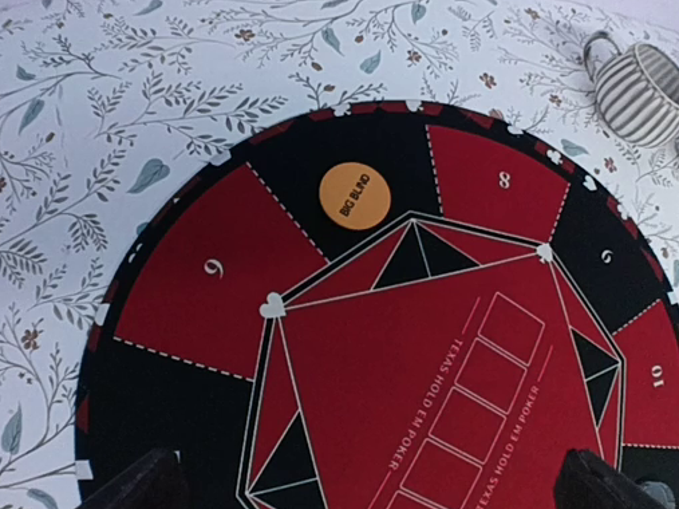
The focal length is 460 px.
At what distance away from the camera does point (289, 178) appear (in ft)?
0.98

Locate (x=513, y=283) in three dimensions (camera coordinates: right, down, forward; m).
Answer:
(0.123, 0.021, 0.308)

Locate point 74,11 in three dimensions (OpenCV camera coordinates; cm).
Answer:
(-23.4, -20.9, 31.4)

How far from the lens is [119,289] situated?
25.6 cm

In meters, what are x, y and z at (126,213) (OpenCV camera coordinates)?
(-0.137, -0.026, 0.273)

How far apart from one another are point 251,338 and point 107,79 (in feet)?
0.73

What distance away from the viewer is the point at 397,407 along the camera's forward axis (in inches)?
10.46

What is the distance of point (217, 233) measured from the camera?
0.28 meters

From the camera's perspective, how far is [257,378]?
256 mm

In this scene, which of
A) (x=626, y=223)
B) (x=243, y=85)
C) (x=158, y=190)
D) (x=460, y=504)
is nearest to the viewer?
(x=460, y=504)

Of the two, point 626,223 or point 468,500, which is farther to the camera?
point 626,223

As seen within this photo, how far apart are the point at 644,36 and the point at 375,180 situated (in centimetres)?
48.8

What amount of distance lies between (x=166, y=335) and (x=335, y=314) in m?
0.10

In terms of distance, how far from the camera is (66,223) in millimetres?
262

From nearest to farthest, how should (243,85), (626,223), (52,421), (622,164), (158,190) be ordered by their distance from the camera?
1. (52,421)
2. (158,190)
3. (243,85)
4. (626,223)
5. (622,164)

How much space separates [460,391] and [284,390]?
0.11m

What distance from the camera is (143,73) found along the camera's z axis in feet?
1.01

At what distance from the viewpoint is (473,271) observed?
304 mm

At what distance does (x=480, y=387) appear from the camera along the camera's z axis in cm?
27.9

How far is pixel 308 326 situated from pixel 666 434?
1.020 feet

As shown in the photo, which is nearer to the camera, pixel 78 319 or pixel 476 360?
pixel 78 319

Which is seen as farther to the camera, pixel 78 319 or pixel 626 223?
pixel 626 223

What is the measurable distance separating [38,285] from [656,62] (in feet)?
1.82
